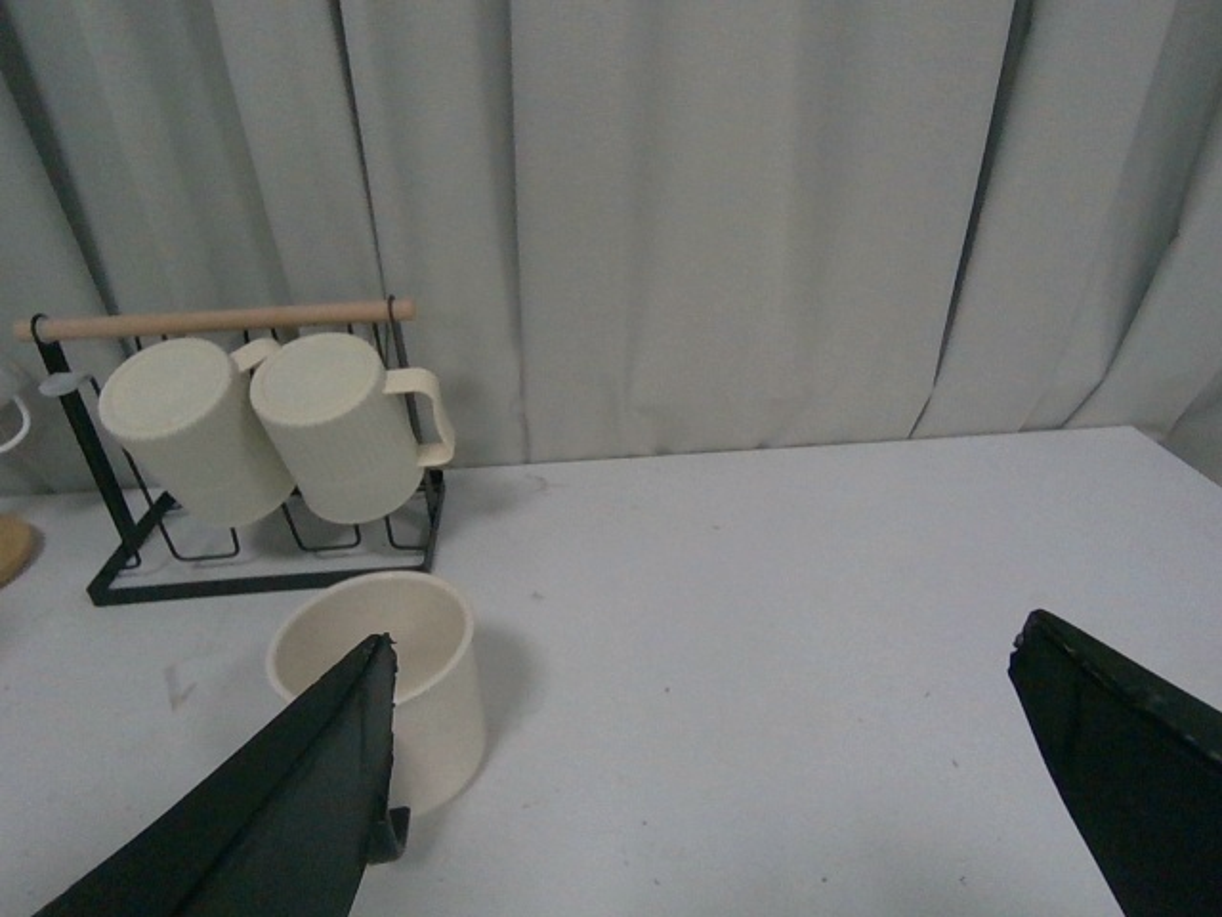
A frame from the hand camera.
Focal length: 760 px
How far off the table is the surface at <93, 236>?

About 0.217 m

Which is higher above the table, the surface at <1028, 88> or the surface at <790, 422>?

The surface at <1028, 88>

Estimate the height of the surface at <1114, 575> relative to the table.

About 0.000 m

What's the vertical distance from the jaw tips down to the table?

About 0.259 m

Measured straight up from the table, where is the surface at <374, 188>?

About 0.241 m

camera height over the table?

About 0.330 m

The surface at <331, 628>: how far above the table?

About 0.073 m

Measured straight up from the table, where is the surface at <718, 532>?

About 0.000 m

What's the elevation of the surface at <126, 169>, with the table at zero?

About 0.259 m

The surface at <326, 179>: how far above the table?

About 0.248 m

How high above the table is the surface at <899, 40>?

About 0.317 m

